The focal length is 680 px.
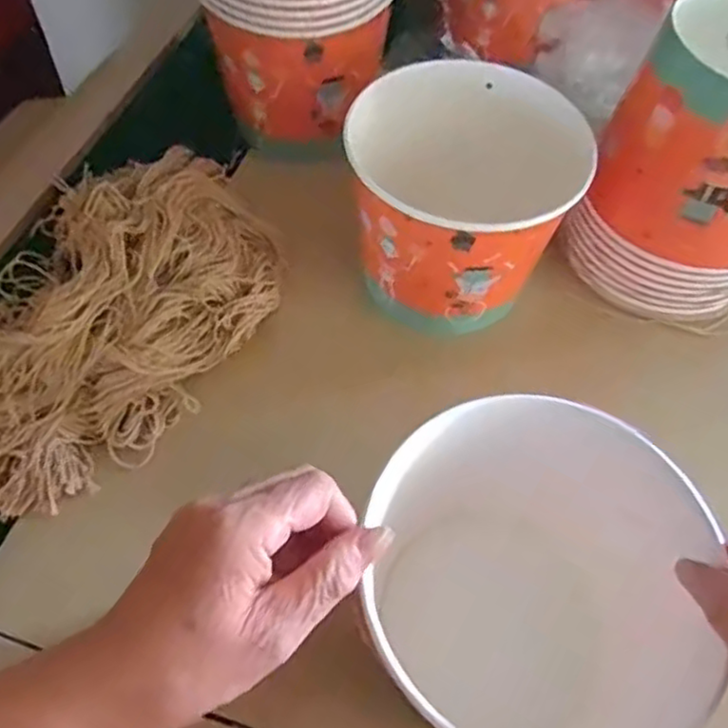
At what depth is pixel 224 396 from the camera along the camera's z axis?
47.9cm

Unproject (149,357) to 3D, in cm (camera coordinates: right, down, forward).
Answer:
(-14.7, -0.4, 46.6)

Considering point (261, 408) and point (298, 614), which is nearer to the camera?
point (298, 614)

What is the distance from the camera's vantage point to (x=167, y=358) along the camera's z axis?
471mm

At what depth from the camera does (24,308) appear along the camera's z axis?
0.508 meters

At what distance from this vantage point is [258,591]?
0.268 metres

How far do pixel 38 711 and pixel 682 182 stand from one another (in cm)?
46.5

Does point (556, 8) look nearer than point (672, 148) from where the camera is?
No

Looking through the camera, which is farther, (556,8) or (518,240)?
(556,8)

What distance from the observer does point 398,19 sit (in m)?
0.683

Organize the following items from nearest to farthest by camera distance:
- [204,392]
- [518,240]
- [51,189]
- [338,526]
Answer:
[338,526]
[518,240]
[204,392]
[51,189]

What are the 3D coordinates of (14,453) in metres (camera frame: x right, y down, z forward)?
(-0.222, 0.057, 0.432)

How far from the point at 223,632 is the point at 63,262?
1.210ft

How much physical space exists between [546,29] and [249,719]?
24.61 inches

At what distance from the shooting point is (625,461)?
36.3 cm

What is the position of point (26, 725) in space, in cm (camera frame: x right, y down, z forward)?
(-12.8, 13.7, 25.8)

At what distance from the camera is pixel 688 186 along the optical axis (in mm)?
453

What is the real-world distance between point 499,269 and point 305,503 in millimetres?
239

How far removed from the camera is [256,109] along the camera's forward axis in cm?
57.7

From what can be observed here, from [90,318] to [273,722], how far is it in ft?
0.921

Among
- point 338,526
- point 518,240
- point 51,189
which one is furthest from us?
point 51,189

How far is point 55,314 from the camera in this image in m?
0.459

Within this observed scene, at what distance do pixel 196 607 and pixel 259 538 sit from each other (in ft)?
0.111
